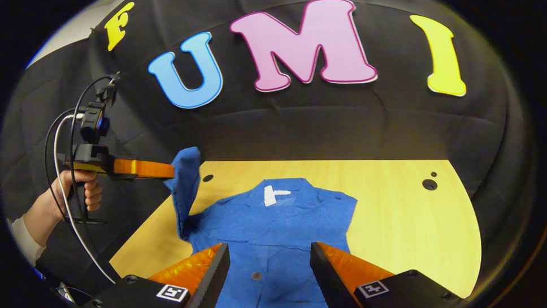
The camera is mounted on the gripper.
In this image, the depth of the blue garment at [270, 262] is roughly 33.4 cm.
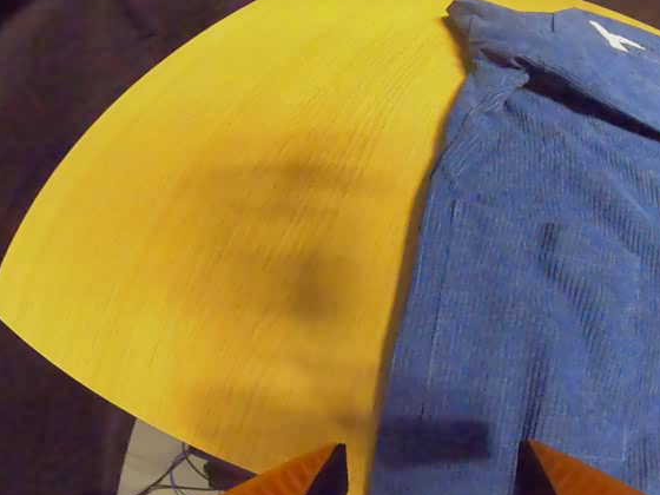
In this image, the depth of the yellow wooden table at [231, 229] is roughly 23.8 cm.
